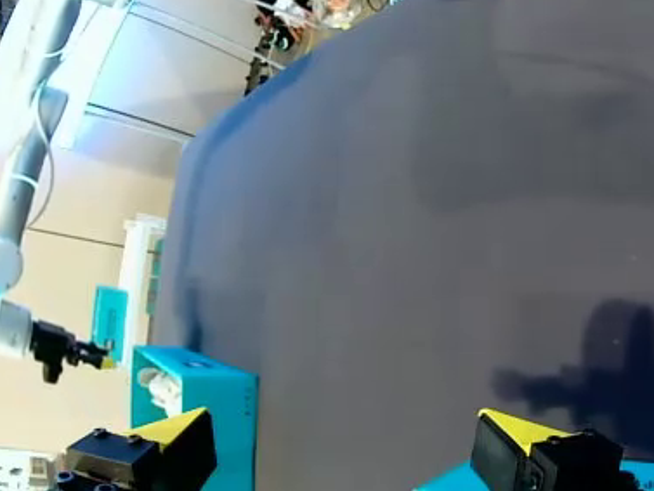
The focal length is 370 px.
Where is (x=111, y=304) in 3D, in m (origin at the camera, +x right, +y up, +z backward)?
(-1.094, -0.274, -1.614)

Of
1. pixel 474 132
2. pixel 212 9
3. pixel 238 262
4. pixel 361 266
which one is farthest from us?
pixel 212 9

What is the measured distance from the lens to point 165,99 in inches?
85.72

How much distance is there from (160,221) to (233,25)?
1796 mm

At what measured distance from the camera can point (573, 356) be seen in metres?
0.26

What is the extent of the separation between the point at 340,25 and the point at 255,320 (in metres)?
2.11

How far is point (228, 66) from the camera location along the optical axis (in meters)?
2.50

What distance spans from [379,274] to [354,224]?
0.08 m

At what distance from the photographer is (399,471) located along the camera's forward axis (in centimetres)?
35.2

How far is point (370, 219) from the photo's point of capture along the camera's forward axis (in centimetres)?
47.0

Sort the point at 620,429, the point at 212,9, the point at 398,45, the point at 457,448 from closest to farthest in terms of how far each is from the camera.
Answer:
the point at 620,429 < the point at 457,448 < the point at 398,45 < the point at 212,9

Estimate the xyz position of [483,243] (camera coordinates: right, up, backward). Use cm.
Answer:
(15.7, 0.4, -34.8)

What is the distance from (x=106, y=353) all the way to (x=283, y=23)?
102.89 inches

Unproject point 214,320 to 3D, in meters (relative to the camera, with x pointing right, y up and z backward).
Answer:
(-0.242, -0.155, -0.745)

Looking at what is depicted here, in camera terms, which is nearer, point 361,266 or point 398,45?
point 361,266

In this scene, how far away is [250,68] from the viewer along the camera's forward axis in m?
2.63

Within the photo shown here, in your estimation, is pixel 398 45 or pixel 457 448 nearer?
pixel 457 448

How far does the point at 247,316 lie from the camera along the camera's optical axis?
0.65 meters

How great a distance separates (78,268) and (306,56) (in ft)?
6.68

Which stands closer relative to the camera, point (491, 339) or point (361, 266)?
point (491, 339)

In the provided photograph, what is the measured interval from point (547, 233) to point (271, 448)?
0.50 metres

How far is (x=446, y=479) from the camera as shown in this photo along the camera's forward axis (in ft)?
0.68

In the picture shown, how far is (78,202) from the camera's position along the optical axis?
6.207 ft
